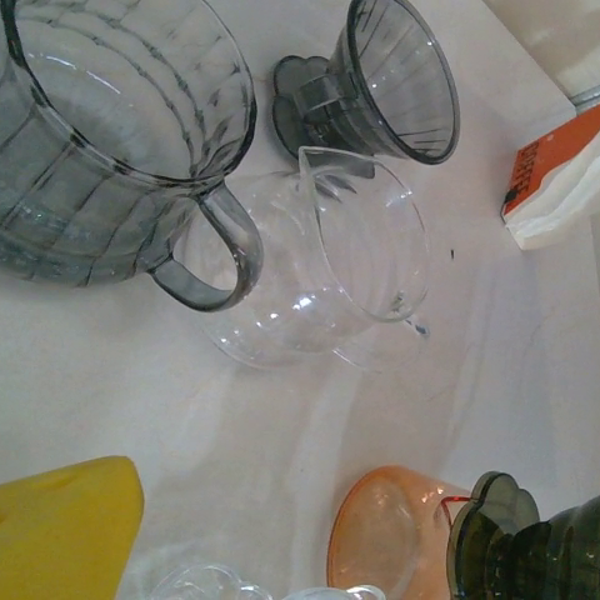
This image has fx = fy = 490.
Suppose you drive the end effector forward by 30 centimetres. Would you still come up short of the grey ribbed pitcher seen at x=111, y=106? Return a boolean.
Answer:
False
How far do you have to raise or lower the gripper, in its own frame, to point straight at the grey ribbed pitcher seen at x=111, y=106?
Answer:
5.4 centimetres up.
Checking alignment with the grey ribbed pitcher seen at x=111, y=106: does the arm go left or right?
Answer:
Left.
